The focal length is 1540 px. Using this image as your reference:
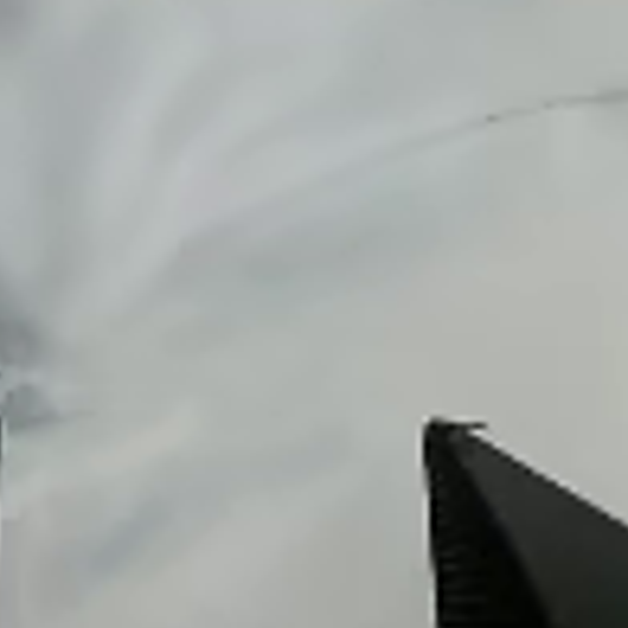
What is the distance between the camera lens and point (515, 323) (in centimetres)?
27.2

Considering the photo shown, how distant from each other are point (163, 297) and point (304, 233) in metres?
0.025

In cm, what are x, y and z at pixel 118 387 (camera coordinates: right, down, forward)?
(-2.9, 1.1, 22.9)

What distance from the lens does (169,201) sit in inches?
8.61

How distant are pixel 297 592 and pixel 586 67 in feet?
0.341

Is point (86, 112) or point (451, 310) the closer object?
point (86, 112)

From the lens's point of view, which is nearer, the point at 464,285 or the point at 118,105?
the point at 118,105

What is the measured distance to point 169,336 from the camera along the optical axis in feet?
0.755

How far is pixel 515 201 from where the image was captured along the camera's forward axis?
0.257 m

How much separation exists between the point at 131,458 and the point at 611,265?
0.097 meters

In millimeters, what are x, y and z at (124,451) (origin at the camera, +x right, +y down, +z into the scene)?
(-29, 21, 237)

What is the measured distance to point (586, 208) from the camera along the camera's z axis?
26.8 centimetres

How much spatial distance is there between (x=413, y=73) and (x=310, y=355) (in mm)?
48

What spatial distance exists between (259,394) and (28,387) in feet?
0.135

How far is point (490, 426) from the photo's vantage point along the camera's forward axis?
0.927 ft

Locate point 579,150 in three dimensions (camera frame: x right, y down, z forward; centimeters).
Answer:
(4.5, -2.8, 26.1)

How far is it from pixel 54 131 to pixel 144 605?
0.294ft

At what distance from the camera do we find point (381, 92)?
0.231m

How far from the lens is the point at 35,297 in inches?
8.43

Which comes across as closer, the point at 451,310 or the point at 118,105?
the point at 118,105

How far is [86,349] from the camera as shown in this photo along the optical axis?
0.223 m
